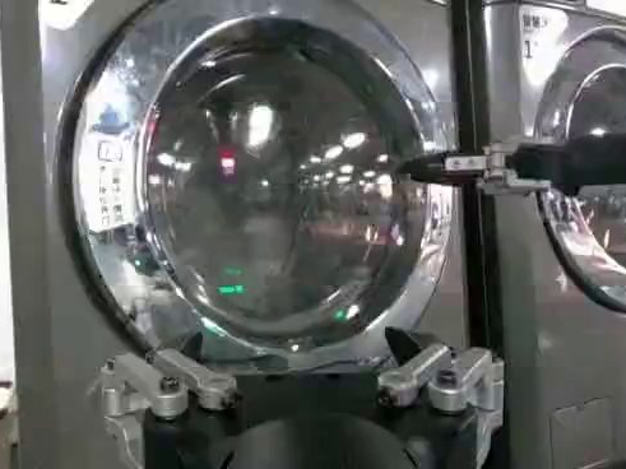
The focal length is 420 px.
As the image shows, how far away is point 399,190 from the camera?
1.668 ft

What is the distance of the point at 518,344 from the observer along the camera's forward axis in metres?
0.587

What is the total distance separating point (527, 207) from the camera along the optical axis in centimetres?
60.1

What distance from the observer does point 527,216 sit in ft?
1.967

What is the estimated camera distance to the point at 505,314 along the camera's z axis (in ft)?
1.918

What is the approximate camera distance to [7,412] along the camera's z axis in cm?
58.8

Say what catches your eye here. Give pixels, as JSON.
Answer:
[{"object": "door", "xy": [278, 179]}]

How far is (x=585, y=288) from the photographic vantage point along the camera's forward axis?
62.8 centimetres
